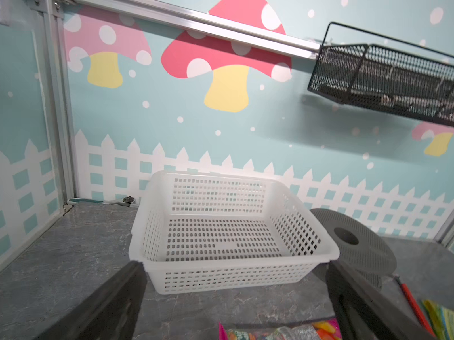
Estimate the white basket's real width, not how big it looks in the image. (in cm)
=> 35.1 centimeters
